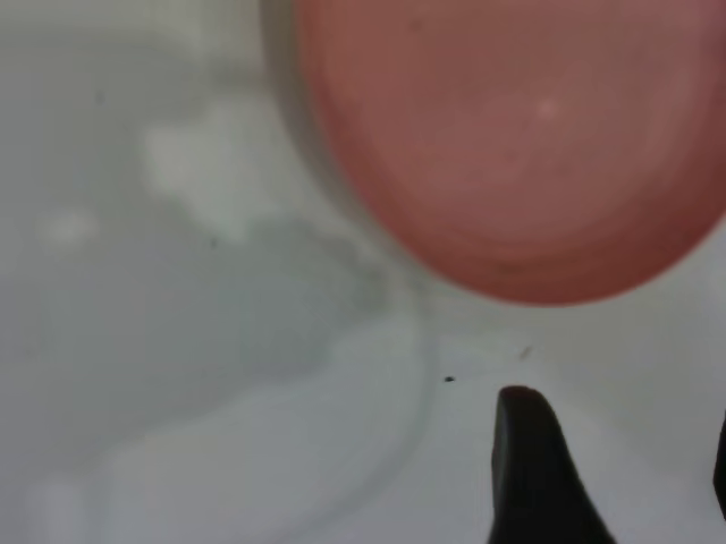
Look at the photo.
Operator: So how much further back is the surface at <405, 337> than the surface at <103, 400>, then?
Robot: 3.7 cm
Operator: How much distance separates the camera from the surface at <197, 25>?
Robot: 21.4 cm
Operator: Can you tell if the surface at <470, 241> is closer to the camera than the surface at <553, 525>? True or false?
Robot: False
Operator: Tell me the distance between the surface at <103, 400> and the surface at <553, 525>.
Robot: 17.7 cm
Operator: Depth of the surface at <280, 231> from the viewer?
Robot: 23.6 cm
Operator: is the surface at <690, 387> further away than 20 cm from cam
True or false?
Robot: True
